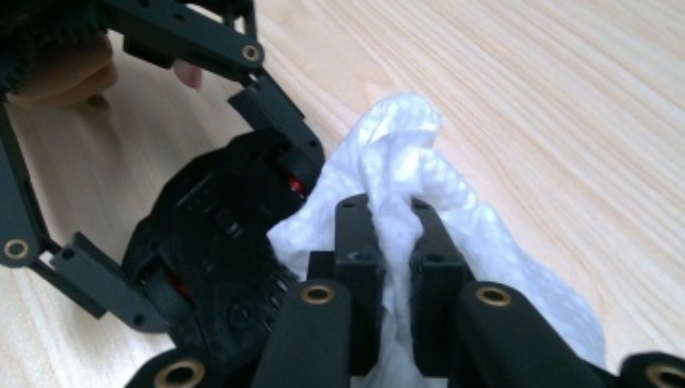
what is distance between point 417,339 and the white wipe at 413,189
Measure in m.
0.031 m.
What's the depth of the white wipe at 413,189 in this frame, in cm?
9.0 cm.
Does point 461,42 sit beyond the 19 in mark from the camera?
No.
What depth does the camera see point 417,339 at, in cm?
7.4 cm.
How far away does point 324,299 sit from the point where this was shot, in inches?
2.6 in.
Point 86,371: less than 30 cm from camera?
Yes.
